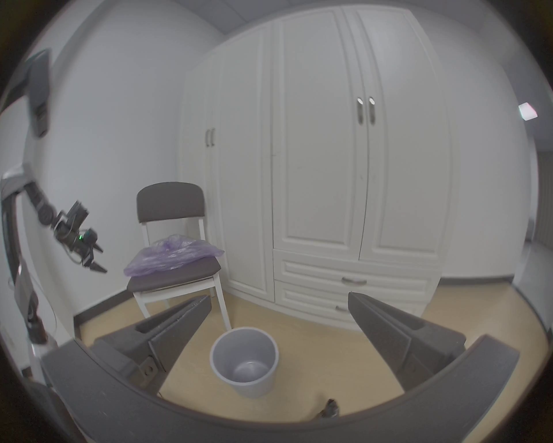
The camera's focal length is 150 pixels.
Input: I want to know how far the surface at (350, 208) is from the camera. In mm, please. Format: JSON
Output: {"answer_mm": 543}
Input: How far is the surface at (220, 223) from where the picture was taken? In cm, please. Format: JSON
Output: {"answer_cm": 86.2}
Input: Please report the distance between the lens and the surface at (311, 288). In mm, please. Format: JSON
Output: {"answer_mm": 695}
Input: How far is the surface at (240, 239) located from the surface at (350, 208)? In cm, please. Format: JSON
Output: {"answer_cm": 58.6}
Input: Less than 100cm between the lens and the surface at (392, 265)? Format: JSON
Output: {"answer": true}
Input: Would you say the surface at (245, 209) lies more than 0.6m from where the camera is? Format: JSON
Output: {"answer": true}
